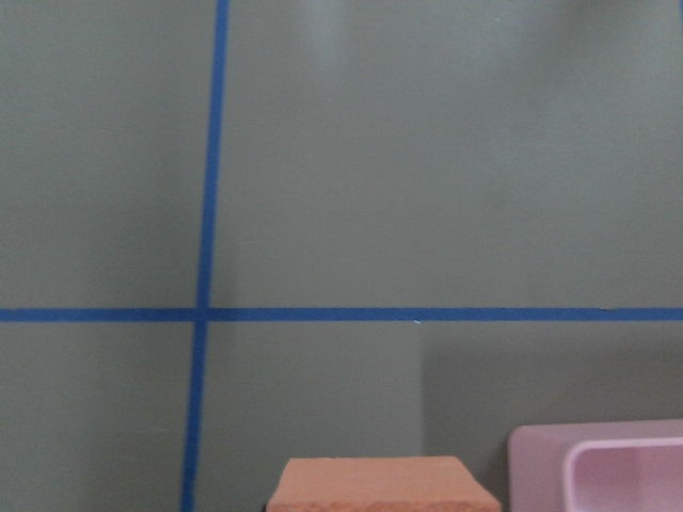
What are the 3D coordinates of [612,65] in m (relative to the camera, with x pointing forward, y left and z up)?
(0.414, -0.227, 0.162)

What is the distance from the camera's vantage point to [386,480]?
15.4 cm

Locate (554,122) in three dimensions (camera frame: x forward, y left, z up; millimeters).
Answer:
(404, -174, 111)

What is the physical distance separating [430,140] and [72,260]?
0.288m

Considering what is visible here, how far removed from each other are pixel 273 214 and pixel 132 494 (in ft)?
0.727

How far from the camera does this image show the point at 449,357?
37.1cm

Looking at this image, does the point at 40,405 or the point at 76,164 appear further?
the point at 76,164

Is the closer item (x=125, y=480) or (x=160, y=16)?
(x=125, y=480)

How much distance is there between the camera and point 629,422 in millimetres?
355

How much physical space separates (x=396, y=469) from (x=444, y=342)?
0.215 metres

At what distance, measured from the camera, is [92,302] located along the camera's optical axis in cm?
36.2

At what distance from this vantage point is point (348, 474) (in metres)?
0.162

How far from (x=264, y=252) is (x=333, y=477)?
0.235 meters

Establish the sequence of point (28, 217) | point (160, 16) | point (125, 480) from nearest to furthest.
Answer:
point (125, 480) < point (28, 217) < point (160, 16)

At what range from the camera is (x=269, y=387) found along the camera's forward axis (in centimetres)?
36.0

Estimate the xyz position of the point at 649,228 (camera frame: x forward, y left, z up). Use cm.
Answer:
(39.5, -24.6, 2.3)

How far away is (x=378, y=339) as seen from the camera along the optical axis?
370mm

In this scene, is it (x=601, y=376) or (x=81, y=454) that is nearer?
(x=81, y=454)

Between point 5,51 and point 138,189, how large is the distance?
0.512 ft

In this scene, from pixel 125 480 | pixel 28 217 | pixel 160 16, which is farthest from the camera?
pixel 160 16

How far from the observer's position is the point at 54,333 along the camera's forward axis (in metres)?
0.357

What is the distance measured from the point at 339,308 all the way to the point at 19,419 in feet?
0.785

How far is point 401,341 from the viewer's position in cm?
37.0
